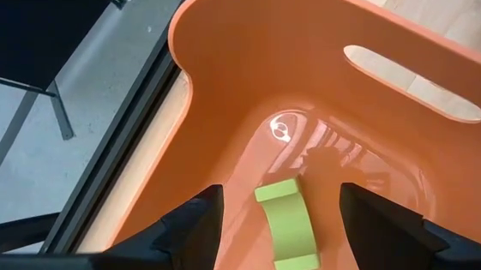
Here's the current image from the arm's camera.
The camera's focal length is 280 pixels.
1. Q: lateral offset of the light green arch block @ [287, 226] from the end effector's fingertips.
Estimate: 0.011m right.
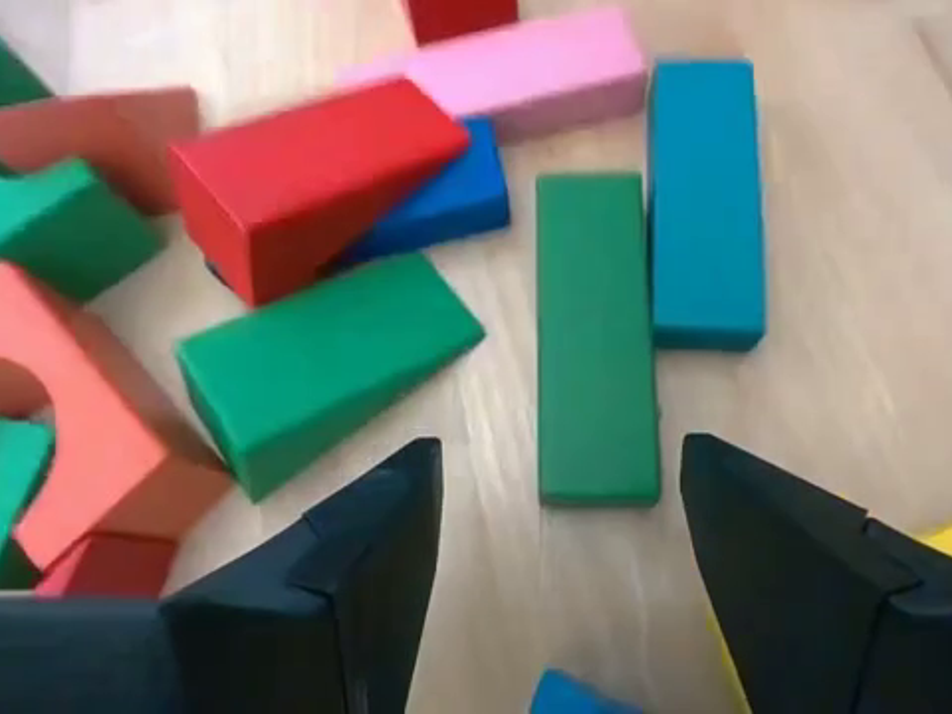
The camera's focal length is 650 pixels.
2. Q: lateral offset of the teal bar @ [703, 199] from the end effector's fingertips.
Estimate: 0.035m right.
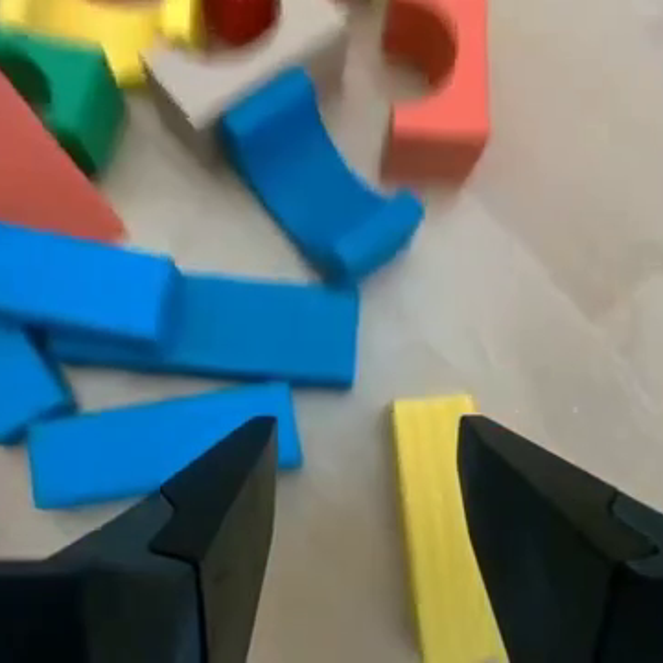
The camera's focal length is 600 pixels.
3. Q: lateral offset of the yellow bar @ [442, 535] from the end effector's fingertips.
Estimate: 0.026m right.
